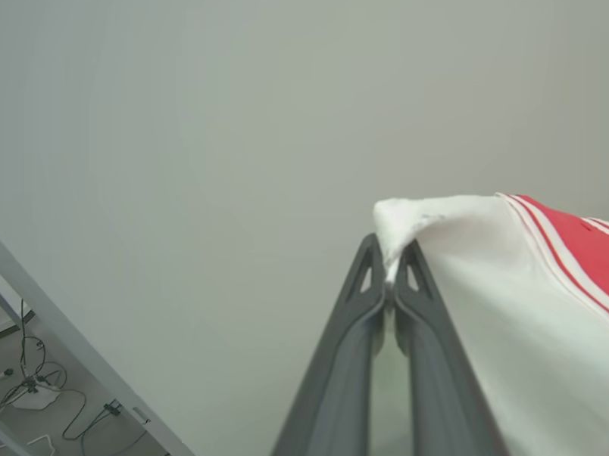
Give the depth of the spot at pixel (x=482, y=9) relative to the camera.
Roughly 0.375 meters.
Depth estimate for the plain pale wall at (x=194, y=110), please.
Roughly 0.416 meters from the viewpoint.
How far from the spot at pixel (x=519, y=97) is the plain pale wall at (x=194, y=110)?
roughly 0.379 meters
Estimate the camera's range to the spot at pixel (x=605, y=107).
Roughly 0.415 meters.
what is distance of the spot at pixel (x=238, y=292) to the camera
It's 0.501 meters away.
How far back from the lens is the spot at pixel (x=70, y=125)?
The depth is 0.419 meters.
